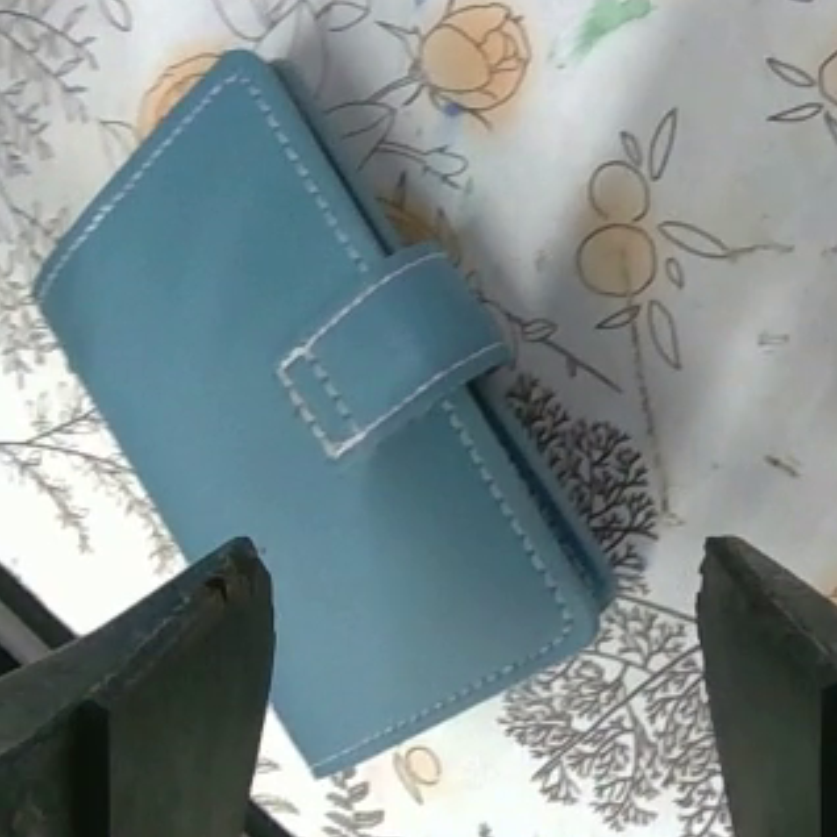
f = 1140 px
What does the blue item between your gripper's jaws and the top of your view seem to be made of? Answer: It seems to be made of leather or imitation leather.
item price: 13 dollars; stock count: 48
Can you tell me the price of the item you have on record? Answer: The item's price is 13 dollars.
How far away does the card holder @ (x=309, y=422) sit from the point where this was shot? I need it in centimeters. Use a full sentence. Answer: The distance between the lens and the card holder @ (x=309, y=422) is 18.4 cm.
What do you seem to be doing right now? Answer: I seem to be reaching down with an open gripper to pick up a blue wallet-like case.
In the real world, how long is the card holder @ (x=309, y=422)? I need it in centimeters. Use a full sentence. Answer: The object referred to as the card holder @ (x=309, y=422) is roughly 10.9 cm long.
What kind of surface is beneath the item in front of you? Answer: A white cloth with plant drawings
